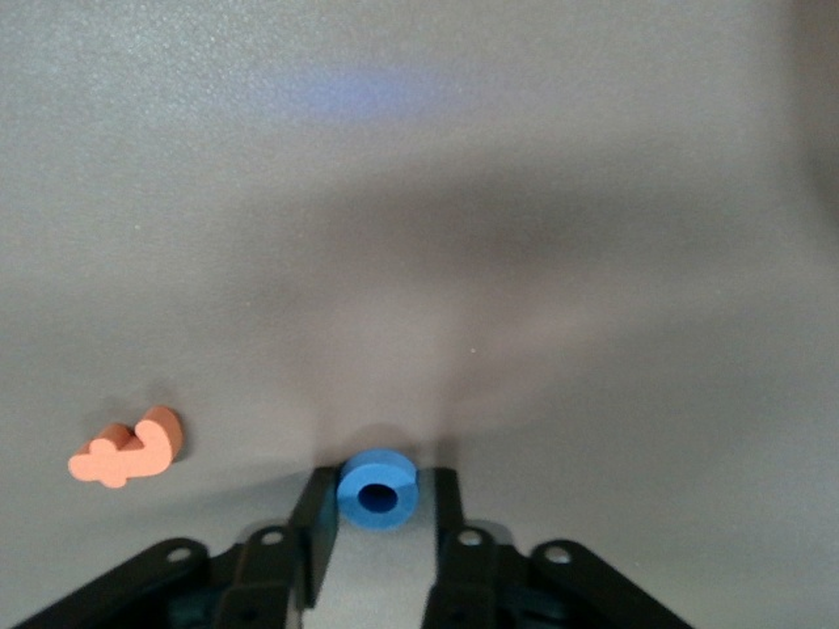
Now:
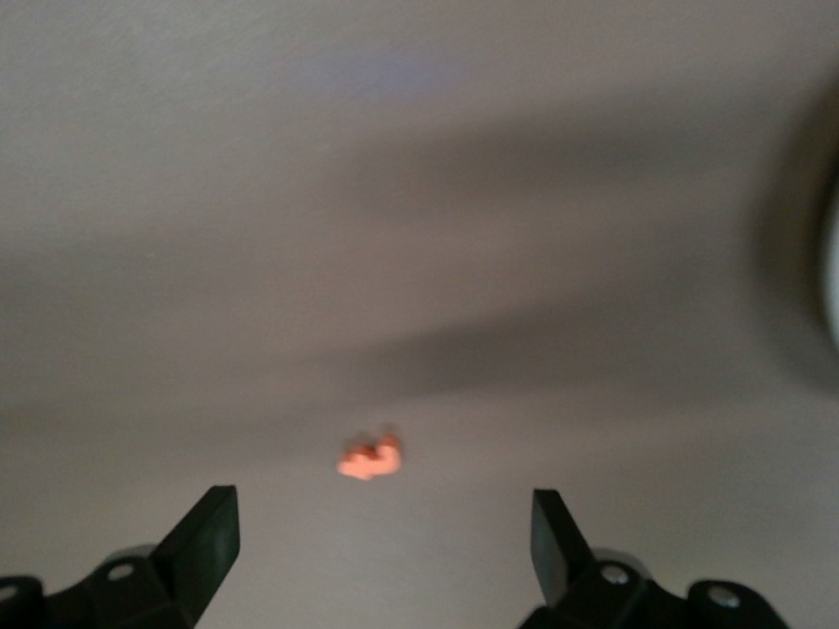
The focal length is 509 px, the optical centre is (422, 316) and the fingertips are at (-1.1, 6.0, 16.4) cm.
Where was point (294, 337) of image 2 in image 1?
out of view
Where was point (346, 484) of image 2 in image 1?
[82, 496]
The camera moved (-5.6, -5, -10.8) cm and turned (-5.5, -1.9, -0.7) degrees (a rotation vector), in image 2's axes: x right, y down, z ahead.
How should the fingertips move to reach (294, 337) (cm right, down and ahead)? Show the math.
Match in image 1: out of view, so can't triangulate
Estimated depth: about 23.6 cm
Right of the camera = (x - centre x) * depth / focal length = (294 - 422) * 23.6 / 509 = -5.9 cm
Down from the camera = (y - centre y) * depth / focal length = (337 - 316) * 23.6 / 509 = 1.0 cm
From the fingertips = (right, down, depth) - fingertips = (-5.9, 1.0, 23.6) - (-1.1, 6.0, 16.4) = (-4.8, -5.0, 7.2) cm
Would closing now pinch that exact spot? no
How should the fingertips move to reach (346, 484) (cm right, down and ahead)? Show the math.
Match in image 1: (82, 496)
Lens distortion: small
With the camera's turn undone = (82, 496) rotated by (5.5, 1.9, 0.7) degrees = (113, 436)
Parallax in x = 113 - 346 = -233 px
Pixels from centre = 113 - 422 = -309 px
Depth = (focal length * move right - pixels from centre * move ahead) / parallax = (509 * (-5.6) - (-309) * (-10.8)) / (-233) = (-2850.4 - 3337.2) / (-233) = -6187.6 / (-233) = 26.6 cm
Right of the camera = (x - centre x) * depth / focal length = (346 - 422) * 26.6 / 509 = -4.0 cm
Down from the camera = (y - centre y) * depth / focal length = (484 - 316) * 26.6 / 509 = 8.8 cm
From the fingertips = (right, down, depth) - fingertips = (-4.0, 8.8, 26.6) - (-1.1, 6.0, 16.4) = (-2.9, 2.8, 10.2) cm
Would closing now pinch that exact spot? no
